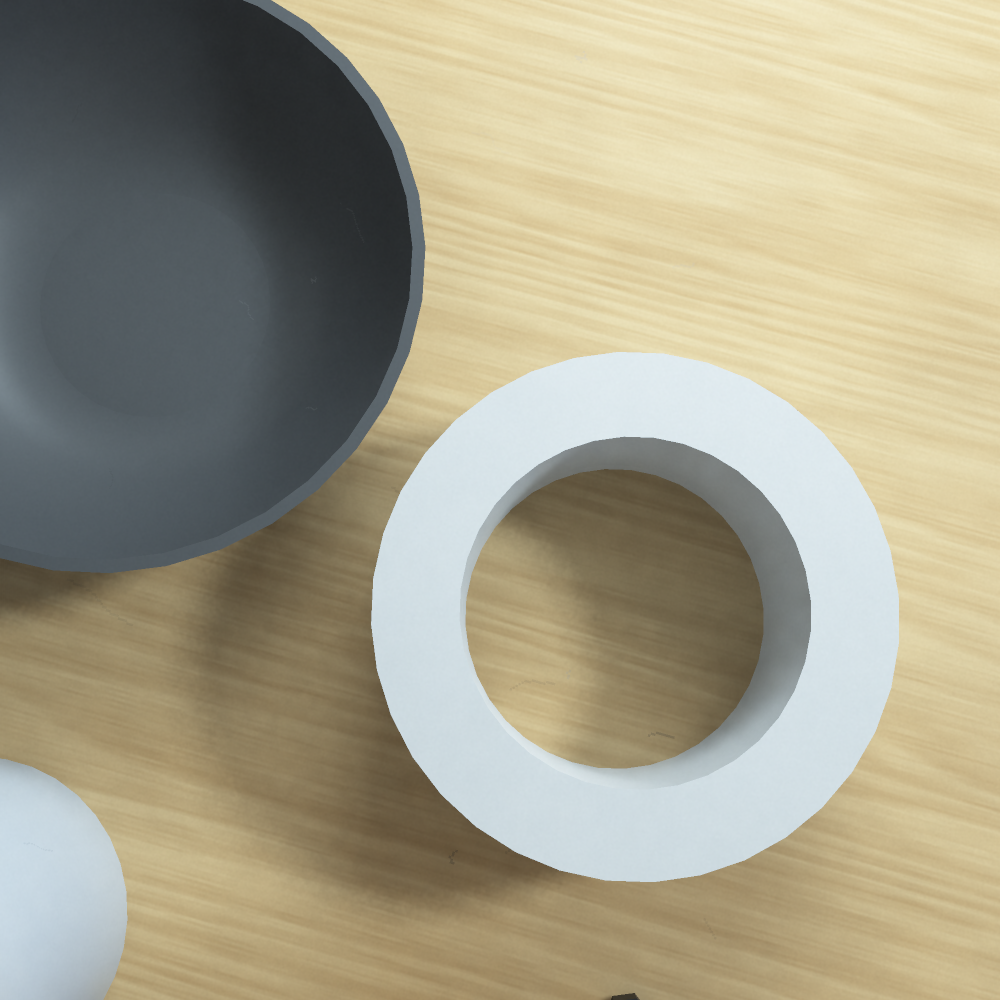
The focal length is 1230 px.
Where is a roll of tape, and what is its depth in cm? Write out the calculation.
Pixel: (795, 565)
Endpoints: (635, 353), (635, 881)
Apparent size = 881 - 353 = 528 px
Physical size ≈ 11.3 cm
Depth = focal length * physical size / apparent size = 1230 * 11.3 / 528 = 26.3 cm
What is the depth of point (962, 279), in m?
0.325
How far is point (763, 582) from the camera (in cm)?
31.0
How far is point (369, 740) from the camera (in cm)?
31.0
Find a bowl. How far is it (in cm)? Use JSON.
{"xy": [188, 274], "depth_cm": 32.1}
